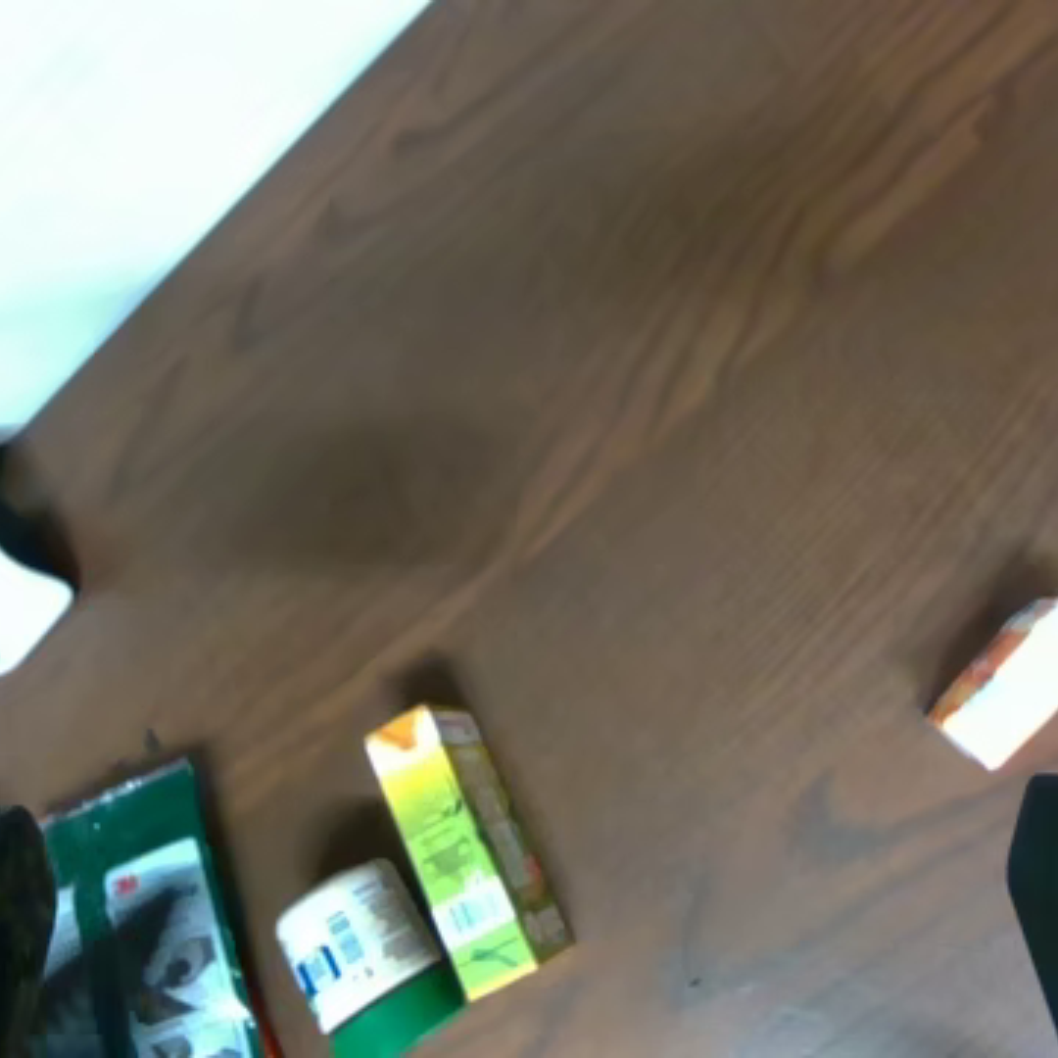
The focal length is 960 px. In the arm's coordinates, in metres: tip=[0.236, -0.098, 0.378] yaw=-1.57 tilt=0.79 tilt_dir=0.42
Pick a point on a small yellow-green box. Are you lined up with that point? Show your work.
Small yellow-green box: pixel (474, 865)
Going straight down, the gripper lands at: (830, 811)
Error right in the picture ≈ -0.155 m
Error up in the picture ≈ -0.025 m
Picture right, in the arm's axes = (cos(yaw), sin(yaw)) = (cos(-1.57), sin(-1.57)) = (0.001, -1.000)
Picture up, in the arm's axes = (-sin(yaw), cos(yaw)) = (1.000, 0.001)
Move = error right × picture right + error up × picture up = -0.155 × (0.001, -1.000) + (-0.025) × (1.000, 0.001) = (-0.025, 0.155) m
New position = tip + move = (0.236, -0.098) + (-0.025, 0.155) = (0.211, 0.057) m
Distance to move = √((-0.025)² + 0.155²) = 0.157 m
Lined up (within 0.02 m)? 0.157 ≥ 0.02, so no
